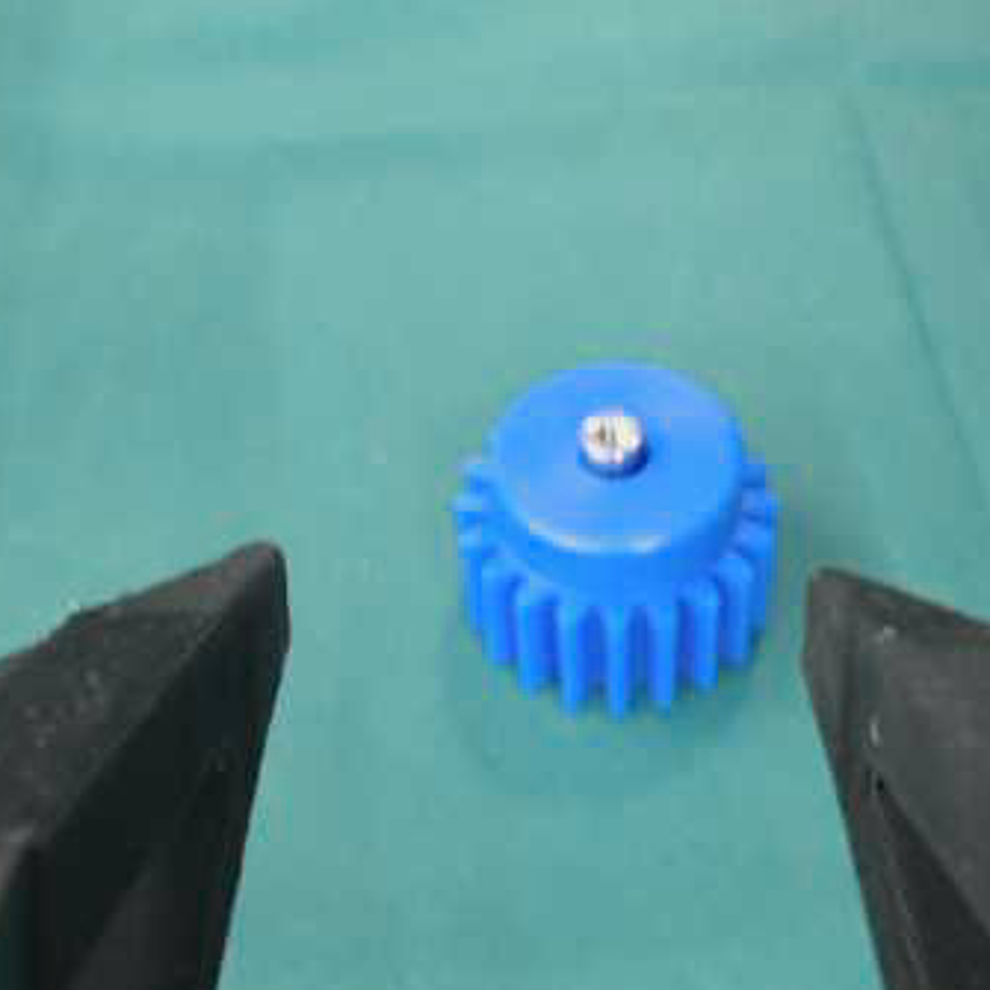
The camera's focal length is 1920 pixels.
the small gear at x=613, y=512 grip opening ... 6.3 cm
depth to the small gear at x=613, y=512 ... 36.3 cm
